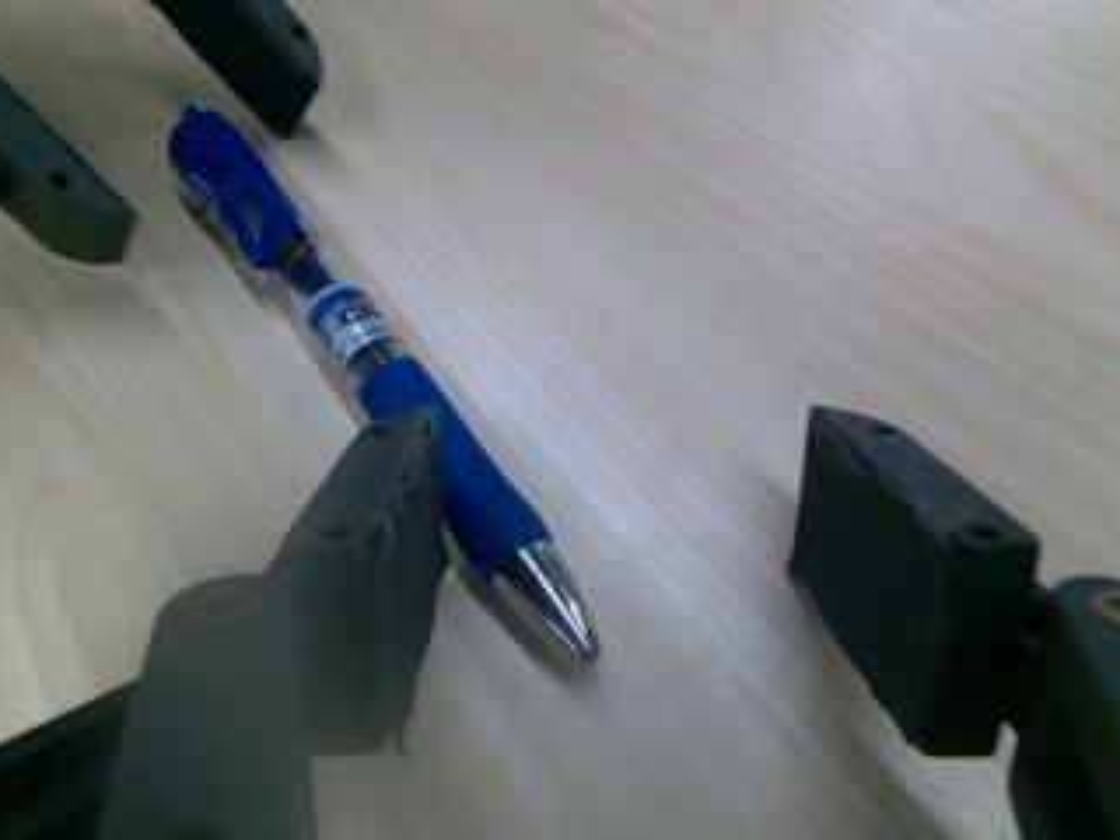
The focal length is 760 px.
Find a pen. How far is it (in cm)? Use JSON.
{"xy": [498, 530], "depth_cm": 9.9}
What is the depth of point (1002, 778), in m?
0.09
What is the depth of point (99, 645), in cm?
11.1
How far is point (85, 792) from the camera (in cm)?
5.7
